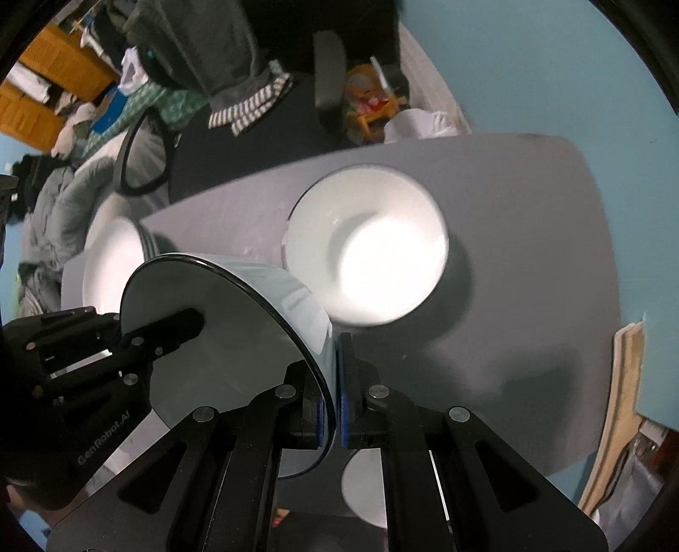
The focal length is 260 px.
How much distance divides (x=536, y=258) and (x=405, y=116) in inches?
20.75

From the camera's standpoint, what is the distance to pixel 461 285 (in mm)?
193

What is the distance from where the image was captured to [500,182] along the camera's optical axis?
19.4 centimetres

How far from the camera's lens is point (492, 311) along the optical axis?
18.4 cm

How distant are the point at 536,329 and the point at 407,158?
0.639 ft

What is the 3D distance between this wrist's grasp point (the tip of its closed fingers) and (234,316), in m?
0.055

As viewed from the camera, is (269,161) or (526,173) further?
(269,161)

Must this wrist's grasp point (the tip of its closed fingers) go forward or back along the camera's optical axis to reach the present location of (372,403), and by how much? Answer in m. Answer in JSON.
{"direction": "back", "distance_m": 0.056}

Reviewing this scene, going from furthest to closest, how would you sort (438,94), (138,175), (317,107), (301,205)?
(138,175) > (438,94) > (317,107) > (301,205)

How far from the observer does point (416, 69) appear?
0.625 metres

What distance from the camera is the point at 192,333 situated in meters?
0.122

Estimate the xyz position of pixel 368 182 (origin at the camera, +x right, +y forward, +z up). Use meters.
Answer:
(0.029, 0.181, 0.067)

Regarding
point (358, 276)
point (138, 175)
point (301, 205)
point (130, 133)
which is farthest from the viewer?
point (138, 175)

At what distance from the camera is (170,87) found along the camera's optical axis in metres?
0.464

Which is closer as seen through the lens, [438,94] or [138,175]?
[438,94]

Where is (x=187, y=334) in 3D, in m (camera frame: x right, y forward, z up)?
(-0.073, 0.118, -0.031)

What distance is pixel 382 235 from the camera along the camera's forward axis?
0.696 feet

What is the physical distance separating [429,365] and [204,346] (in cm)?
16.5

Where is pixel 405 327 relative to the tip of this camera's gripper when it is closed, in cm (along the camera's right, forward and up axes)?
(6.0, 7.0, -0.5)

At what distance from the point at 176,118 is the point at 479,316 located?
150.6 centimetres

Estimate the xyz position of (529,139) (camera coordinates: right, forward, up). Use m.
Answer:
(0.213, 0.189, 0.143)

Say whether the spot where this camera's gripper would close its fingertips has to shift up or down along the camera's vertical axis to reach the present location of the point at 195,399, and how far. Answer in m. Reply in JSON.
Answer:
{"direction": "down", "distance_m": 0.036}

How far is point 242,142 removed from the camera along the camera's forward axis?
0.519 m

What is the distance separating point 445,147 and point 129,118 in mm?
1499

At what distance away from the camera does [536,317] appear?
173 millimetres

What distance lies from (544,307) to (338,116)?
35.0 cm
